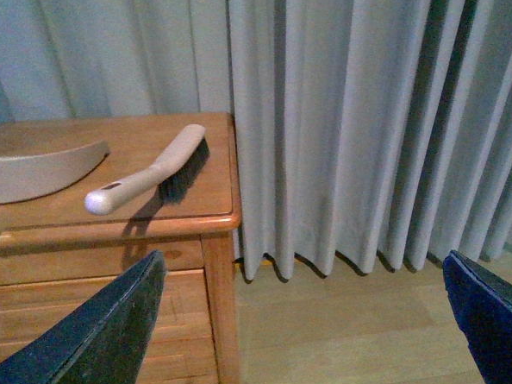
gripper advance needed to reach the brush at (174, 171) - 30.8 cm.
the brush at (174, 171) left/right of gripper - Left.
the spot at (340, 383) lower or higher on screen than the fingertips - Lower.
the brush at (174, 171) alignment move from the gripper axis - Left by 13.4 cm; down by 13.1 cm.
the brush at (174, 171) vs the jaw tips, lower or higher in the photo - Higher.
